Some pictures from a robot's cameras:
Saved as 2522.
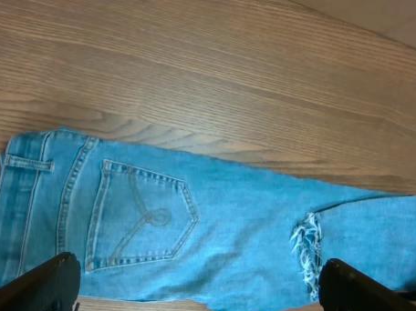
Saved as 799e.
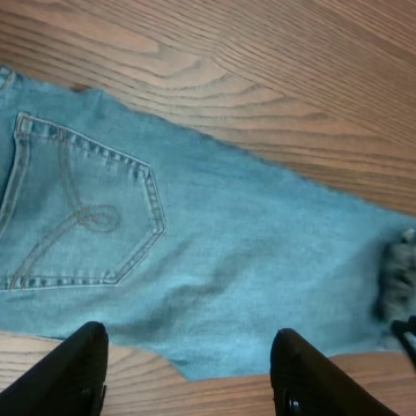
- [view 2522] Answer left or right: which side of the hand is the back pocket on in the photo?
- left
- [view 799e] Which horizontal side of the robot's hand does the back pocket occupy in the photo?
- left
